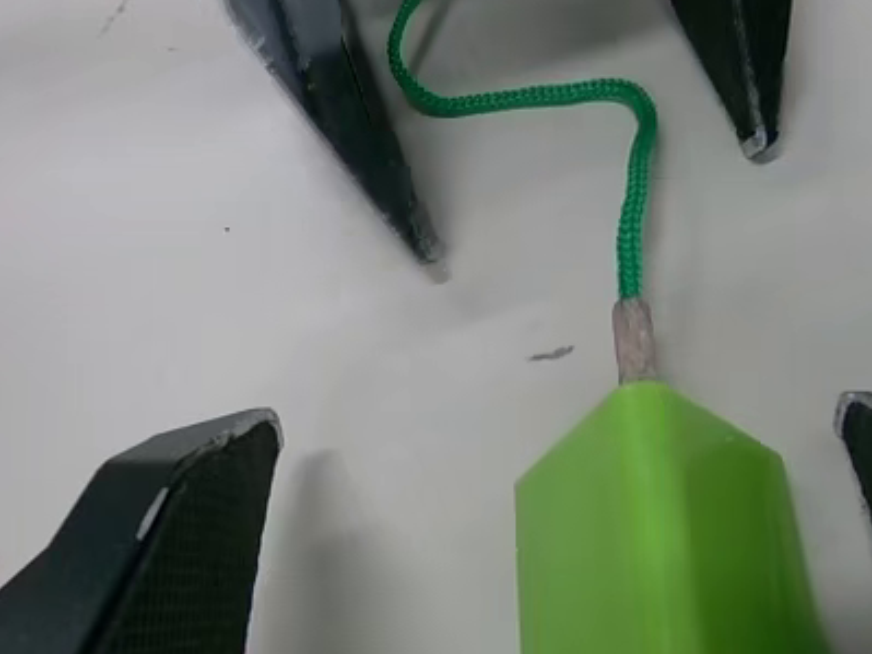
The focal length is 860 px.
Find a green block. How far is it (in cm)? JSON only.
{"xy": [667, 604], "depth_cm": 7.2}
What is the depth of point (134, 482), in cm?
7.2
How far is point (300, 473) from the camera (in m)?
0.111
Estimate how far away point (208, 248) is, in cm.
13.1
